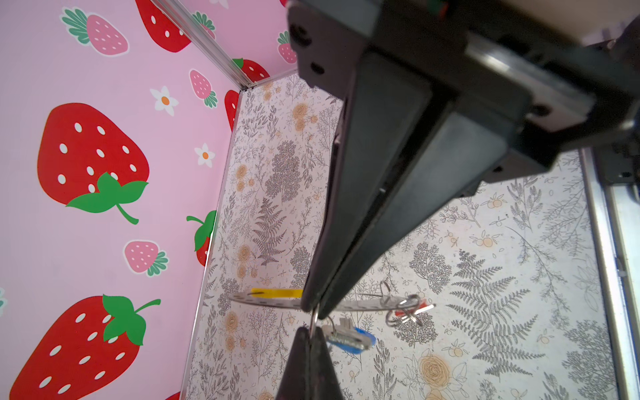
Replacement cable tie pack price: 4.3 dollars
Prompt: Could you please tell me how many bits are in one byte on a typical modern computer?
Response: Eight bits.

Prompt: distance from camera to the surface at (347,221)? Answer in m.
Response: 0.072 metres

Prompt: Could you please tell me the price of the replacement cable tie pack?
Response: The replacement cable tie pack costs 4.3 dollars.

Prompt: How far apart, point to point, are the metal corner post at (214,51) and the surface at (126,131)? Answer in m.
Response: 0.336 metres

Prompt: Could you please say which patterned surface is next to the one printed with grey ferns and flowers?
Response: The pink surface with strawberries is next to it.

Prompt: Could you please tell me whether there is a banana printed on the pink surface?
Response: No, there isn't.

Prompt: Ranking the surface at (150,152) and the metal corner post at (214,51) by distance from the camera, which comes out farther?
Response: The metal corner post at (214,51)

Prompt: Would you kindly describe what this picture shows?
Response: A dark robotic gripper is seen close up with its fingers pinched together, in front of a pale surface printed with plants and a pink surface with a fruit and flower pattern.

Prompt: Distance of the surface at (100,250) from the lens? Answer in m.
Response: 0.437 metres

